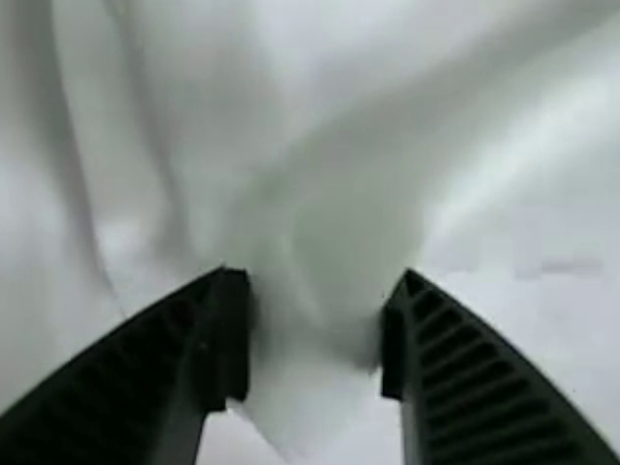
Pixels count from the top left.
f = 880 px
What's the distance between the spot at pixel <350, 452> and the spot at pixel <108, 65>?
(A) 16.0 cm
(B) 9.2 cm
B
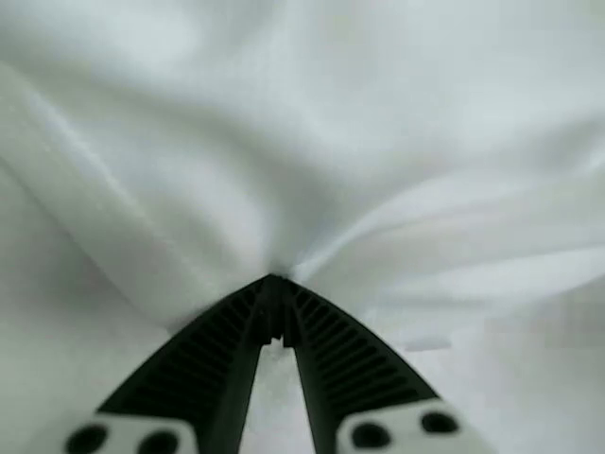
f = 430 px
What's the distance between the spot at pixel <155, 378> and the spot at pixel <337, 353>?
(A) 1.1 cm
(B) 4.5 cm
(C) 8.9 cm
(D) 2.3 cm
B
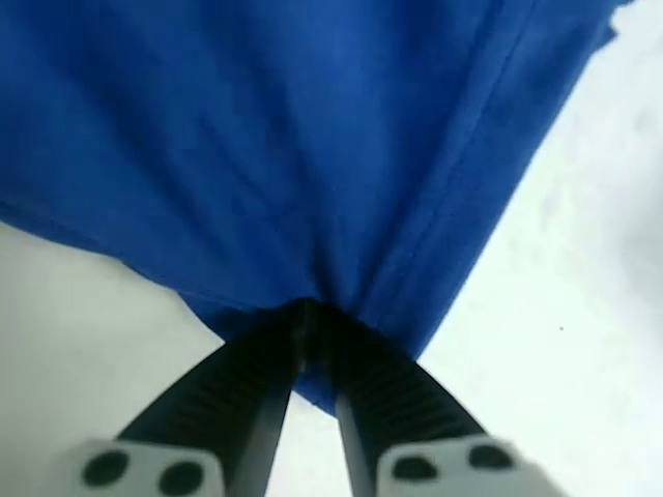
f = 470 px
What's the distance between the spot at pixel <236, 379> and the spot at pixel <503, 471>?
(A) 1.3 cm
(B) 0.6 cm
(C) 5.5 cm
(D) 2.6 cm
C
